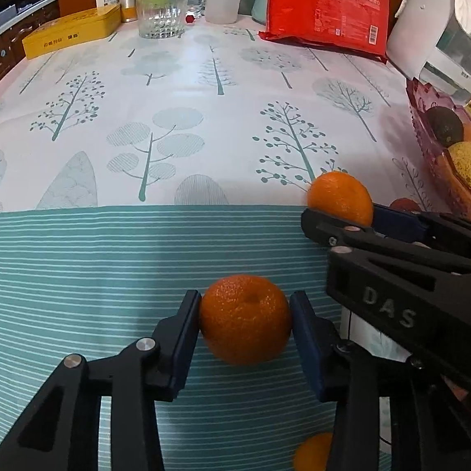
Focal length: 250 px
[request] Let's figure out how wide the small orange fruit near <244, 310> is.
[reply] The breadth of the small orange fruit near <244, 310> is about 3.9 cm.
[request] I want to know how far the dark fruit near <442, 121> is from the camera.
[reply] In camera coordinates, the dark fruit near <442, 121> has a depth of 17.0 cm.
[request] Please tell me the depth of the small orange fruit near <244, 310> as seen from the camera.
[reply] The small orange fruit near <244, 310> appears at a camera distance of 9.9 cm.
